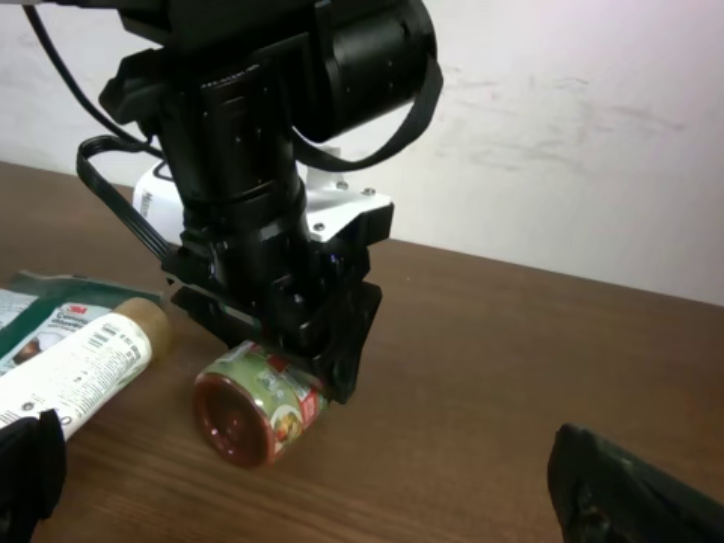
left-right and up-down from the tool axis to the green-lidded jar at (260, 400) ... Left 19 mm and down 100 mm
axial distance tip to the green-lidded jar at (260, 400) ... 135 mm
